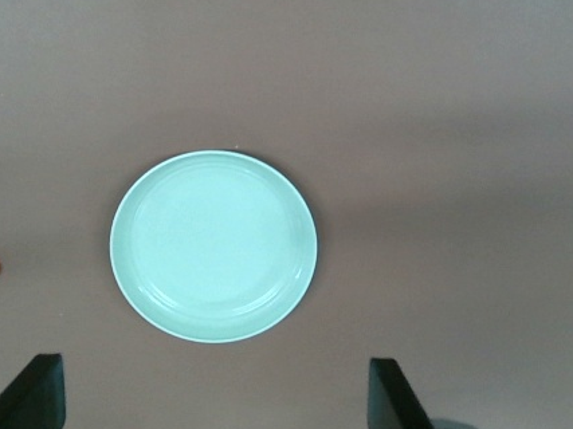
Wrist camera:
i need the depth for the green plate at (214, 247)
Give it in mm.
509
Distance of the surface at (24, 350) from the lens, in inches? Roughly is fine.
21
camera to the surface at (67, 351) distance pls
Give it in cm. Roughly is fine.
54
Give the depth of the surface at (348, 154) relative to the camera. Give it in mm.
496
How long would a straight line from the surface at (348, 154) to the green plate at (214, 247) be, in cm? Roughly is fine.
16
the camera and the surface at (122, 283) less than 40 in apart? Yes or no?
Yes.
